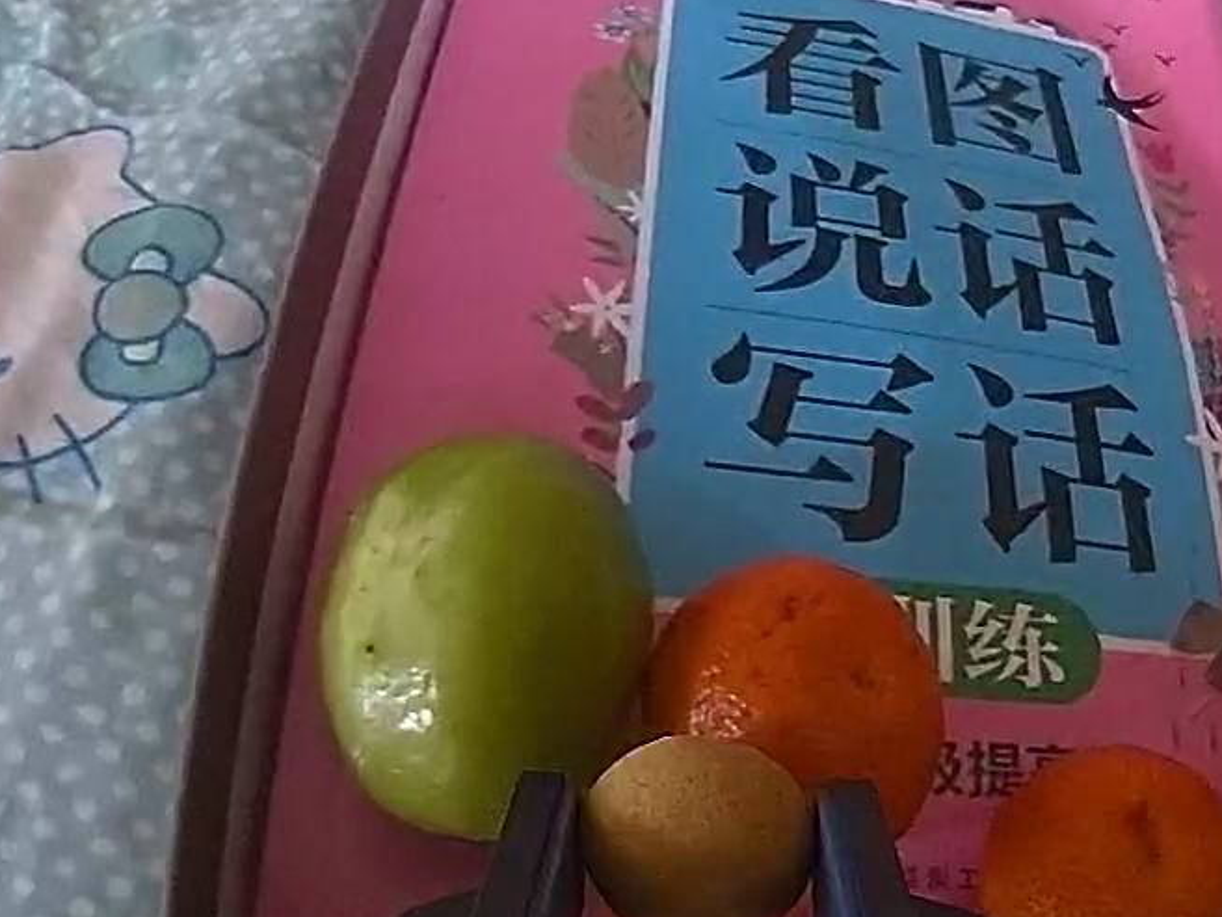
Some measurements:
Prompt: Viewed in portrait after an anticlockwise quarter-turn, does the pink book lie toward the bottom or top?
Response: Top.

Prompt: Which appears later when sweeping across the photo from left to right, the small brownish-green fruit at (700, 837) or the large green fruit at (486, 661)?
Response: The small brownish-green fruit.

Prompt: First claim: the large green fruit at (486, 661) is not nearer the camera than the pink book. Second claim: the pink book is not nearer the camera than the large green fruit at (486, 661). Which is mistaken, the first claim or the second claim?
Response: The first claim.

Prompt: In a top-to-bottom list of what's in the photo, would the small brownish-green fruit at (700, 837) be placed after the pink book?
Response: Yes.

Prompt: If you cut out the pink book and the large green fruit at (486, 661) and pasted them in a row keeping their left-to-right order, which would be leftmost, the large green fruit at (486, 661) or the pink book?
Response: The large green fruit.

